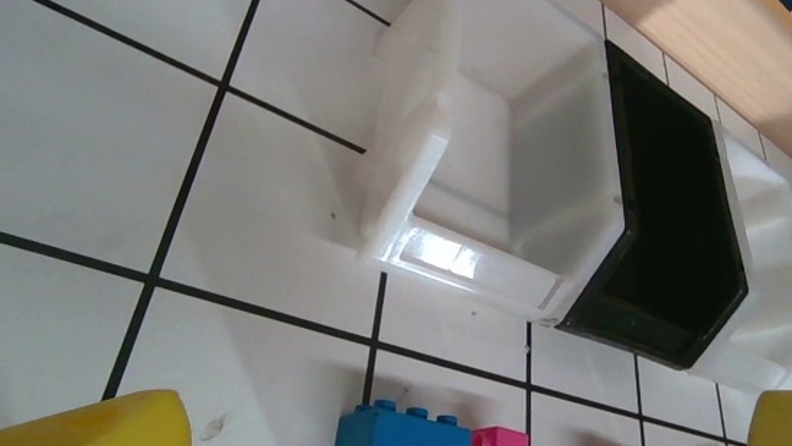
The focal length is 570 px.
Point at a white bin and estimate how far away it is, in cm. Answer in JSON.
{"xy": [492, 195], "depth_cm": 35.6}
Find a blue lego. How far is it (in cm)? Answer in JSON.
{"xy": [414, 443], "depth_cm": 22.7}
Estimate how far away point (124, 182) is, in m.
0.225
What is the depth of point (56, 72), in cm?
22.5
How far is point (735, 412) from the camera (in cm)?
44.0
